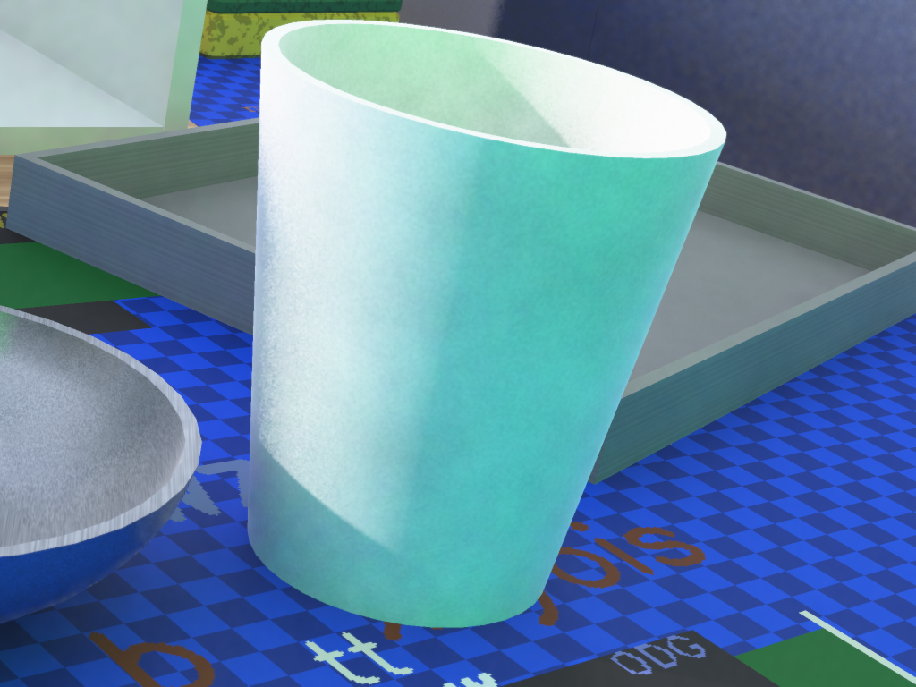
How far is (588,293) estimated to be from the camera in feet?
1.11

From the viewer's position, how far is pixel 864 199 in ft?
2.87

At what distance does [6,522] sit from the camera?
1.194 ft

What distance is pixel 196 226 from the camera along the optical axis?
49.8 centimetres

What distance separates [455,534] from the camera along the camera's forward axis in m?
0.36

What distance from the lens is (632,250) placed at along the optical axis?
341 mm

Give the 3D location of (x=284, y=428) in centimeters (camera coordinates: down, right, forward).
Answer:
(1.6, -3.2, 36.1)

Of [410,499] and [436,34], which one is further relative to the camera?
[436,34]

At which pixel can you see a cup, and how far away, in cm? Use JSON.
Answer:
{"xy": [448, 305], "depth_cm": 33.5}

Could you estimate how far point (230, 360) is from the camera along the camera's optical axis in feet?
1.56

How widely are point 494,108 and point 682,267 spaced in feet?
0.74

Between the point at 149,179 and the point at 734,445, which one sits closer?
the point at 734,445

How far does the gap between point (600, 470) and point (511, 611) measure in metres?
0.08

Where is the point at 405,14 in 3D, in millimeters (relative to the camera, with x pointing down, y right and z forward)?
(-186, -30, 1090)

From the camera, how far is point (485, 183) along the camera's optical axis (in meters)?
0.32

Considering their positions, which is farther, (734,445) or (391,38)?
(734,445)

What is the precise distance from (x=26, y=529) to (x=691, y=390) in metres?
0.18

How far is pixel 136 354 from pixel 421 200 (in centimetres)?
15.8
